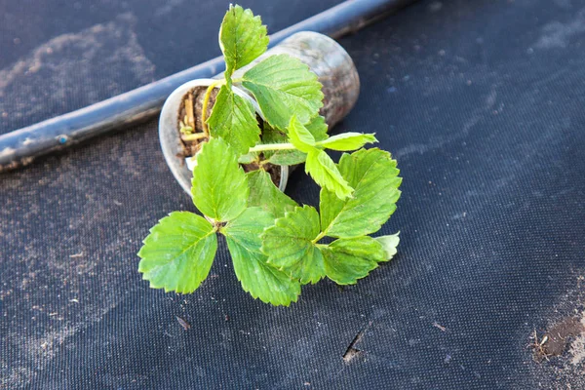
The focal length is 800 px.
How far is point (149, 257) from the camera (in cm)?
33.9
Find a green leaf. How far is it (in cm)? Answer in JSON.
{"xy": [256, 259], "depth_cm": 35.6}
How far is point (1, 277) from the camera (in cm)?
43.4
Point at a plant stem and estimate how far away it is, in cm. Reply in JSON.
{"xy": [208, 102], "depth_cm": 39.8}
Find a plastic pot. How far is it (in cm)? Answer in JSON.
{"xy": [295, 47], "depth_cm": 43.9}
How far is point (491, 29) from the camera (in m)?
0.50
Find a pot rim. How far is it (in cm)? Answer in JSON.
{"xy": [174, 114], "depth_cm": 42.3}
